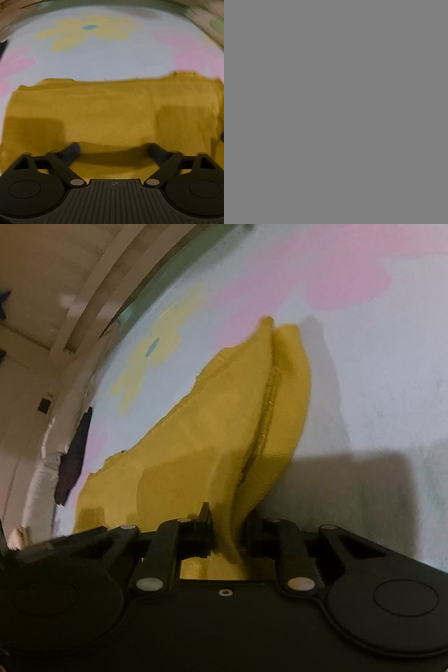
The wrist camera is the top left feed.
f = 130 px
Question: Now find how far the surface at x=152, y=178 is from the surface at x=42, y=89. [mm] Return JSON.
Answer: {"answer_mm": 194}

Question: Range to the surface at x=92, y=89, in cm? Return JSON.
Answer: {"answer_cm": 17.9}

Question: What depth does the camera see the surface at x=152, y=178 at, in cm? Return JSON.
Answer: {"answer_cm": 6.3}

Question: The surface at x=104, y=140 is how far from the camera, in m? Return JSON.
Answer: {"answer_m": 0.145}

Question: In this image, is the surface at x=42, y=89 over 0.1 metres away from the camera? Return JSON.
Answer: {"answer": true}

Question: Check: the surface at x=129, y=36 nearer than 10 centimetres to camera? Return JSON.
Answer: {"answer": false}

